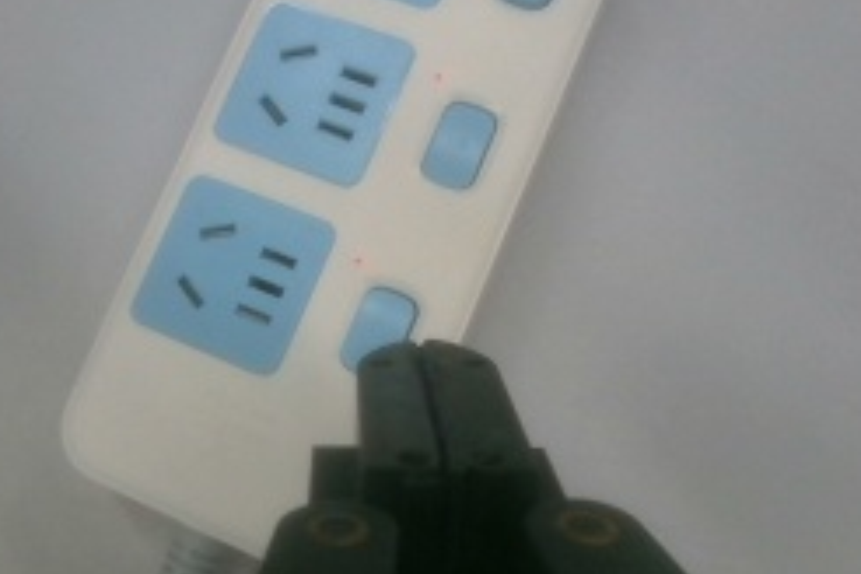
Operator: Pick the power strip as your reference: is the switch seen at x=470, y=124 to the left or to the right in the frame? Return JSON.
Robot: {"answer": "right"}
Operator: Moving the switch toward the power strip: up or down, as seen in the picture? Return JSON.
Robot: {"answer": "down"}
Operator: Is the switch too wide for the jaws at an opening of 0.03 meters? Return JSON.
Robot: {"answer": false}
